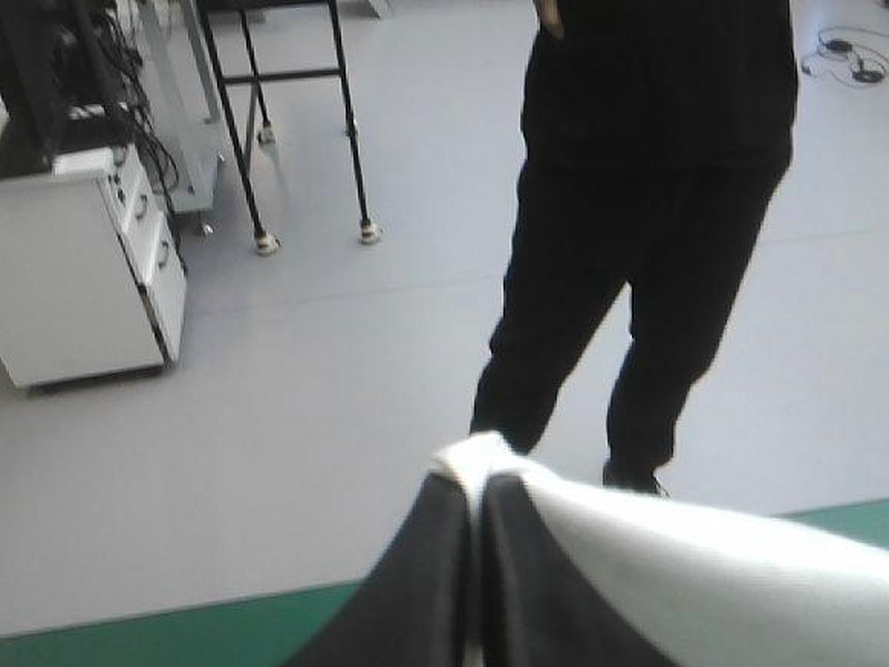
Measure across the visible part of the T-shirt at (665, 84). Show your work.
Actual size ~ 41.4 cm
Edge pixels: (527, 84), (796, 84)
Size in the image = 796 - 527 = 269 px
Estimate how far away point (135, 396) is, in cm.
216.3
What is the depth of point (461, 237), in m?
2.780
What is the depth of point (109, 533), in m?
1.785
